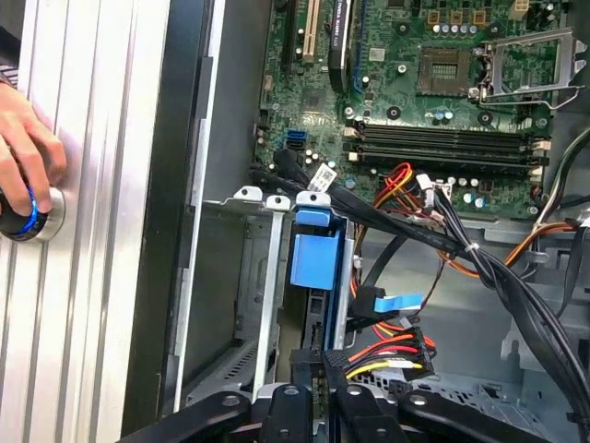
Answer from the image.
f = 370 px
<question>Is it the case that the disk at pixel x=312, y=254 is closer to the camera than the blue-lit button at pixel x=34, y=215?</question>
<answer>yes</answer>
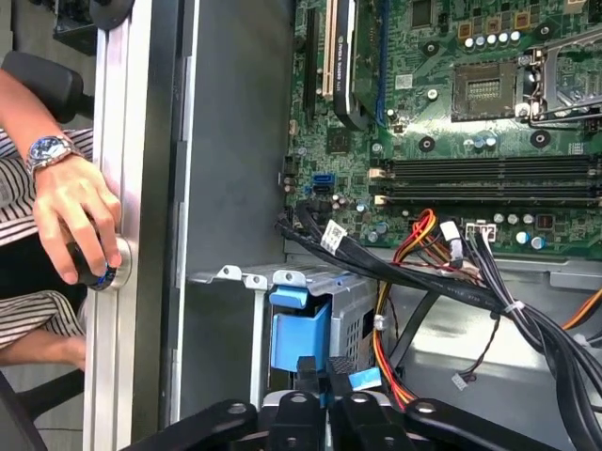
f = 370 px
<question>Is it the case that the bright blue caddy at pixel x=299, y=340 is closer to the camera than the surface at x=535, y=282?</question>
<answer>yes</answer>
